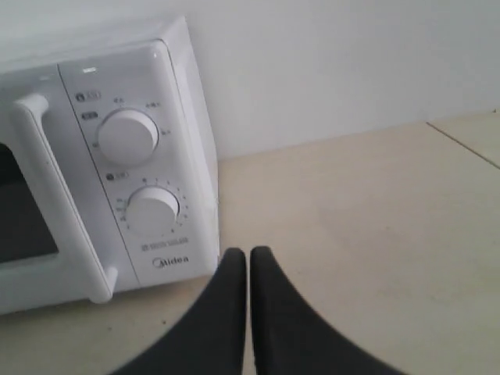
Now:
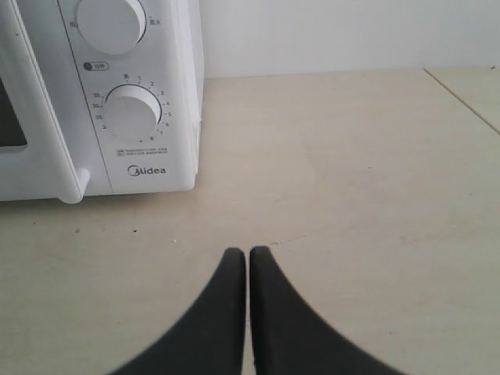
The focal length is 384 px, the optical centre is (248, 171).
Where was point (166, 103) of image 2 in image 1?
[183, 197]
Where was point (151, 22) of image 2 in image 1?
[163, 133]
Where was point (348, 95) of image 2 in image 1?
[355, 158]
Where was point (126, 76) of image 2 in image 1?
[144, 180]
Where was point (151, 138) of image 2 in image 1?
[172, 231]
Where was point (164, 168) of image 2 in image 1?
[186, 256]
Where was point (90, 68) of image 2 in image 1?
[112, 178]
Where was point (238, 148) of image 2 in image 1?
[256, 224]
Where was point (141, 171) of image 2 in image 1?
[165, 262]
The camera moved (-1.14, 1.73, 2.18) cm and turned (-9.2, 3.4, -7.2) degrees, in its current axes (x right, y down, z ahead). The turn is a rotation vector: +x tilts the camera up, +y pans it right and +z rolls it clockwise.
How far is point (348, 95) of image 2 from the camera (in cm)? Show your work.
Same point in image 1: (355, 158)
Lens distortion: small
Corrected for the turn = (355, 158) rotated by (9.2, -3.4, 7.2) degrees = (337, 108)
Shift in y = 108 - 95 = 13 px
Pixels from centre = 108 - 171 = -63 px
Depth = (focal length * move down - pixels from centre * move ahead) / shift = (384 * 1.73 - (-63) * 2.18) / 13 = (664.32 - (-137.34)) / 13 = 801.66 / 13 = 61.7 cm
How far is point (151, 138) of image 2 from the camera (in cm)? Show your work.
Same point in image 1: (172, 231)
Lens distortion: small
Corrected for the turn = (172, 231) rotated by (9.2, -3.4, 7.2) degrees = (146, 158)
Shift in y = 158 - 138 = 20 px
Pixels from centre = 158 - 171 = -13 px
Depth = (focal length * move down - pixels from centre * move ahead) / shift = (384 * 1.73 - (-13) * 2.18) / 20 = (664.32 - (-28.34)) / 20 = 692.66 / 20 = 34.6 cm
